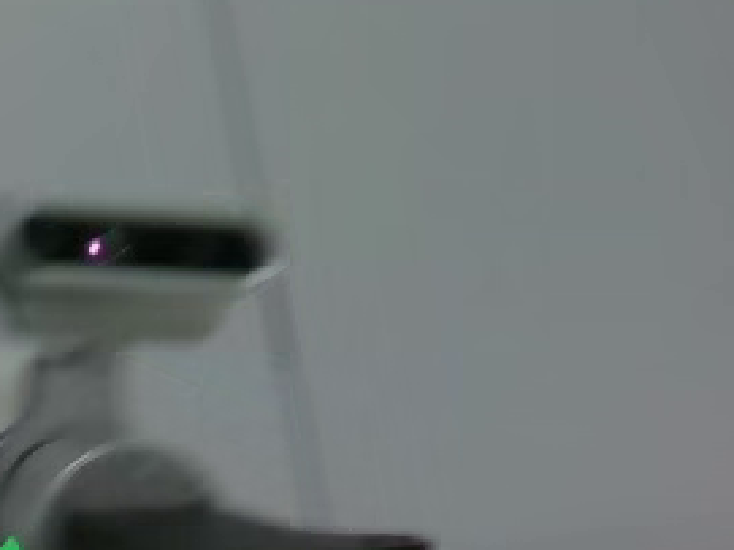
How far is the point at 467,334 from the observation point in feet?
2.87

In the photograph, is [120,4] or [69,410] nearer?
[69,410]

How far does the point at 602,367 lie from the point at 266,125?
224 millimetres

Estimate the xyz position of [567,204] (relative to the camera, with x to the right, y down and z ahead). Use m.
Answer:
(0.107, -0.038, 0.883)

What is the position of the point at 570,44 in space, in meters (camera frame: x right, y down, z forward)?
(0.109, -0.124, 0.878)

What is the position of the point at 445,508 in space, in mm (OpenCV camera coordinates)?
(41, 121, 876)

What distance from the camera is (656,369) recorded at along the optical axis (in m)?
0.90

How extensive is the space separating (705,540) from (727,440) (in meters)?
0.06

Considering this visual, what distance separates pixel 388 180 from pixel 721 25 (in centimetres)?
20.6

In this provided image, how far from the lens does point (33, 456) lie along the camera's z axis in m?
0.51

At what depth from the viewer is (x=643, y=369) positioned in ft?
2.95

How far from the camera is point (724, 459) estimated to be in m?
0.91

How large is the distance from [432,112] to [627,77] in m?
0.11

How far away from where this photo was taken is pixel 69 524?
0.49 m

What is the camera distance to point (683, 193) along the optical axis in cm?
89.9

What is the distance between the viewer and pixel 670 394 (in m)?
0.90

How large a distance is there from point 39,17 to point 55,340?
32.8 centimetres

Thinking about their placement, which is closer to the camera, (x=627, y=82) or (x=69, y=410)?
(x=69, y=410)

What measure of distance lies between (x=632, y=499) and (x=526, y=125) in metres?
0.21

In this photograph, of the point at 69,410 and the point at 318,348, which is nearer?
the point at 69,410

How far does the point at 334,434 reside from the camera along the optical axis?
859mm
